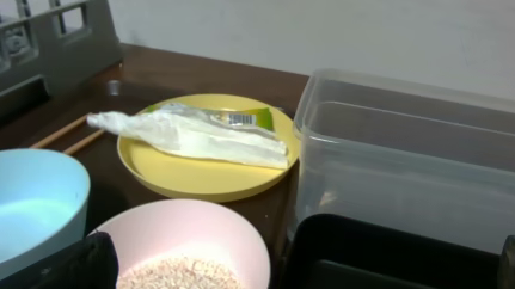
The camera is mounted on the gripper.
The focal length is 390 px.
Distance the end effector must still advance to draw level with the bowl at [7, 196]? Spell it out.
One hundred eighty-two millimetres
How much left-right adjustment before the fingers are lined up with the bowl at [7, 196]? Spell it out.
Left: two hundred thirty-seven millimetres
